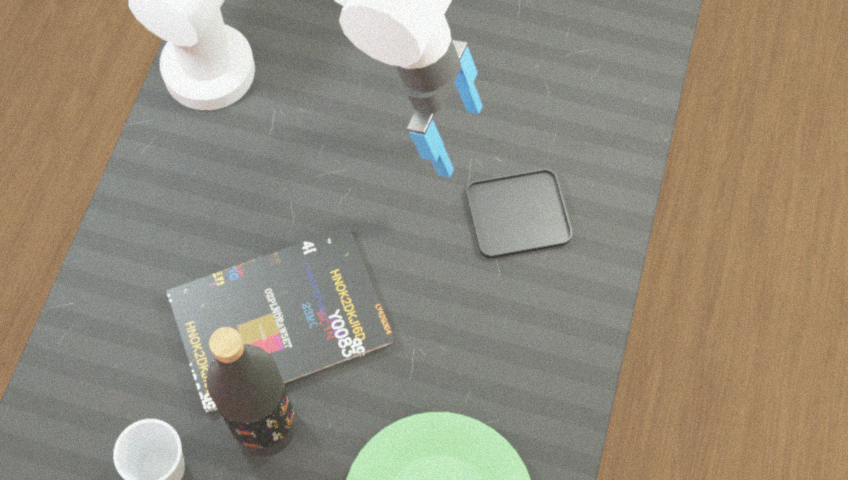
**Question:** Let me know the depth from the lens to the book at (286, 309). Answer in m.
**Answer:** about 1.40 m

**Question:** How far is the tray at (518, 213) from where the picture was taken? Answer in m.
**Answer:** about 1.46 m

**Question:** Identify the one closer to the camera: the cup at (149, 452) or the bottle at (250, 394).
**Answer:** the bottle

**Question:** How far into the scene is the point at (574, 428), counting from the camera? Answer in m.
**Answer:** about 1.35 m

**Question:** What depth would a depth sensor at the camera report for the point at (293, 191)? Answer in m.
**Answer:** about 1.48 m

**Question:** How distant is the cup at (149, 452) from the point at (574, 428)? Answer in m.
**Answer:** about 0.50 m

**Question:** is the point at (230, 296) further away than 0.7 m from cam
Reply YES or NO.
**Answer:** YES

